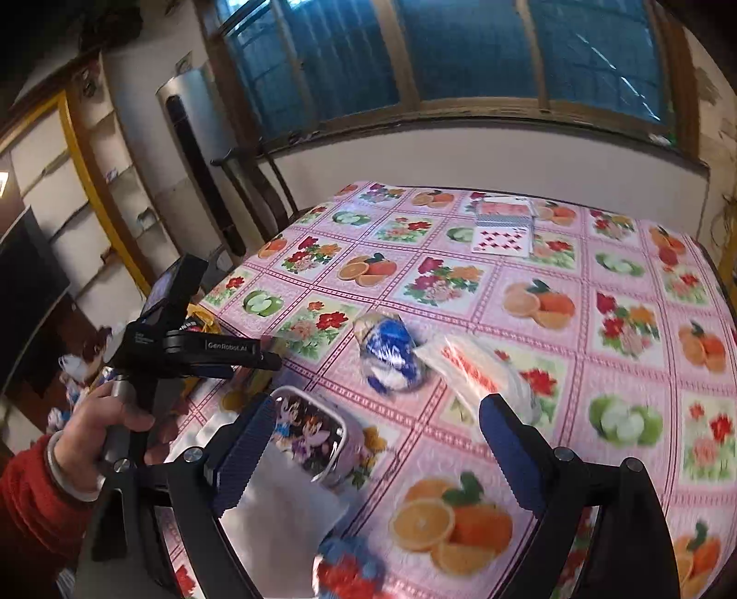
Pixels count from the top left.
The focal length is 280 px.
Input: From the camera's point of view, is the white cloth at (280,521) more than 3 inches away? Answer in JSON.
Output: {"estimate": true}
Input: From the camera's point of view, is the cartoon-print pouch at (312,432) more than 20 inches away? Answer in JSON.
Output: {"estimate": false}
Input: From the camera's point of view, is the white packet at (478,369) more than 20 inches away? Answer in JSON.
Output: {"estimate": false}
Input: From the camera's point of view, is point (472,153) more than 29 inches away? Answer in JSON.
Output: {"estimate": true}
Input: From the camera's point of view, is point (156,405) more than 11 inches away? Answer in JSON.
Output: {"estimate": false}
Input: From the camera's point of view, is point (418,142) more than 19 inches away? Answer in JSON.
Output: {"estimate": true}
